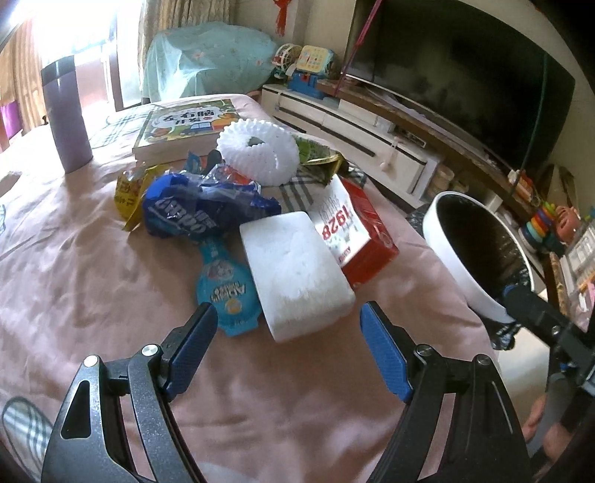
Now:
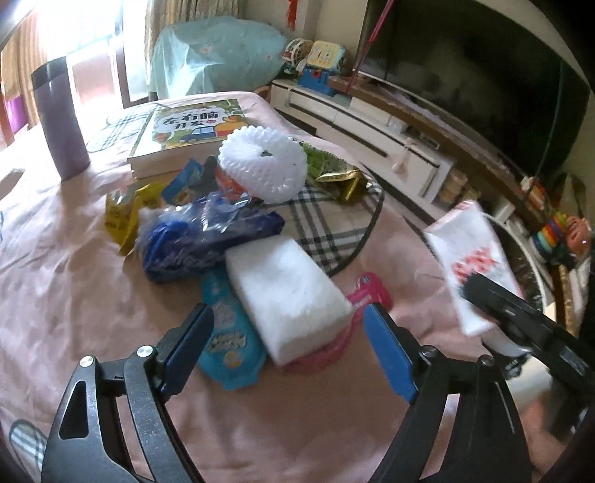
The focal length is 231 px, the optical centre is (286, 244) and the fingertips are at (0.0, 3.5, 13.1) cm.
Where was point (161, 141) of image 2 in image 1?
[163, 134]
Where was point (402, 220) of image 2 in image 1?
[389, 205]
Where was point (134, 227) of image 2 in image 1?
[141, 202]
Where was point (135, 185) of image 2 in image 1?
[144, 167]
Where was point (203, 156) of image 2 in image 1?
[202, 149]
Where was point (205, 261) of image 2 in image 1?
[206, 226]
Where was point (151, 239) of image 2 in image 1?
[160, 204]
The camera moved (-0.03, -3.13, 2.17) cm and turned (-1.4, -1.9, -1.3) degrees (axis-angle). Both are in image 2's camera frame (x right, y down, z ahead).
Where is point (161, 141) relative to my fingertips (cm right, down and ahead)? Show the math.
Same point in image 1: (163, 134)
Lens distortion: too large to triangulate
Estimated depth ≈ 23.0 cm
Right of the camera ≈ -15.1 cm
Down from the camera ≈ -12.5 cm
From the fingertips = (right, down, depth) - fingertips = (-15.1, -12.5, 23.0) - (0.0, 3.5, 13.1) = (-15.1, -16.0, 9.9) cm
Between the fingers? no
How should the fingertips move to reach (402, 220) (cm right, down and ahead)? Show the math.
Same point in image 1: (389, 205)
Lens distortion: too large to triangulate
Estimated depth ≈ 22.2 cm
Right of the camera ≈ 12.4 cm
Down from the camera ≈ -2.6 cm
From the fingertips = (right, down, depth) - fingertips = (12.4, -2.6, 22.2) - (0.0, 3.5, 13.1) = (12.4, -6.1, 9.1) cm
Between the fingers? no
